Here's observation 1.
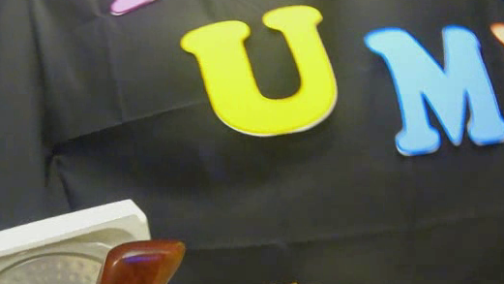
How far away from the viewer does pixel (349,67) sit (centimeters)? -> 67.7 centimeters
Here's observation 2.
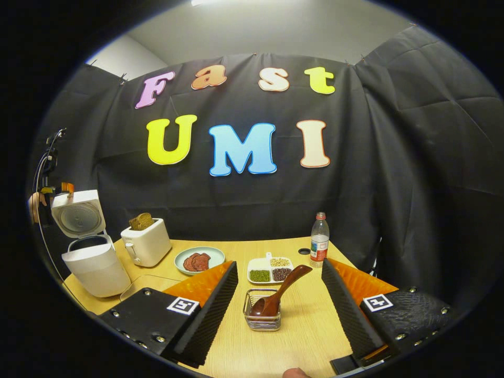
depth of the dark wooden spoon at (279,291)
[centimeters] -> 27.8 centimeters
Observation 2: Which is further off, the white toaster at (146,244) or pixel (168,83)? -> Pixel (168,83)
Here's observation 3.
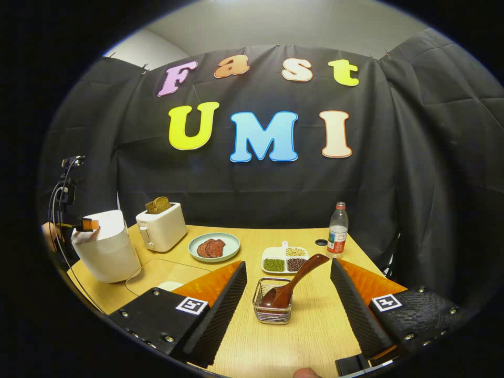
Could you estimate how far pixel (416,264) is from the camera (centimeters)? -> 37.3 centimeters
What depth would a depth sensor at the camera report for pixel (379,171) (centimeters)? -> 65.9 centimeters
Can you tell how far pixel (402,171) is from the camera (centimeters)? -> 54.5 centimeters
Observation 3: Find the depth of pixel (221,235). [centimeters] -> 69.8 centimeters
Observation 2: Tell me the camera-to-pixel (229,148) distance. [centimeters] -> 87.3 centimeters
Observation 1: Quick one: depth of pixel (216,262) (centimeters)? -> 75.2 centimeters
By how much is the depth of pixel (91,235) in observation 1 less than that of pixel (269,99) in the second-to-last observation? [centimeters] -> 59.7 centimeters
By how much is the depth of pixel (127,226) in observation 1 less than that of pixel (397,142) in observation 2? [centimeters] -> 28.4 centimeters
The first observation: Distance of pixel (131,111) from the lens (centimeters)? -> 79.4 centimeters
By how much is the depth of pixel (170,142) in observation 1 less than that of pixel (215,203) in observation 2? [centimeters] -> 14.1 centimeters
